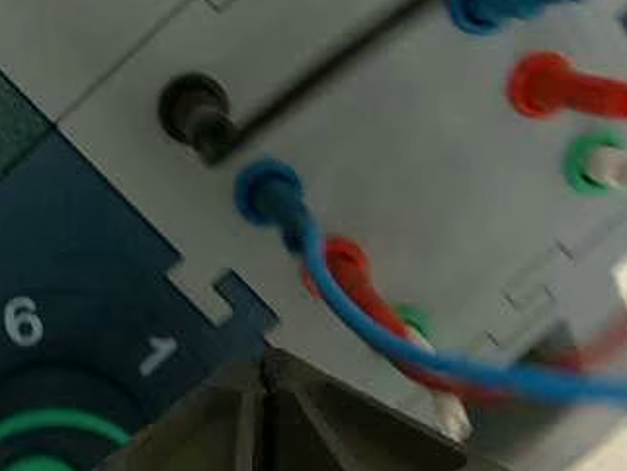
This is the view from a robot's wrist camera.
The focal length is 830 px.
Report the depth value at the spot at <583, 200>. 7.5 in
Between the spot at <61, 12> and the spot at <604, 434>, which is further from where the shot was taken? the spot at <604, 434>
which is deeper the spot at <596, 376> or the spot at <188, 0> the spot at <596, 376>
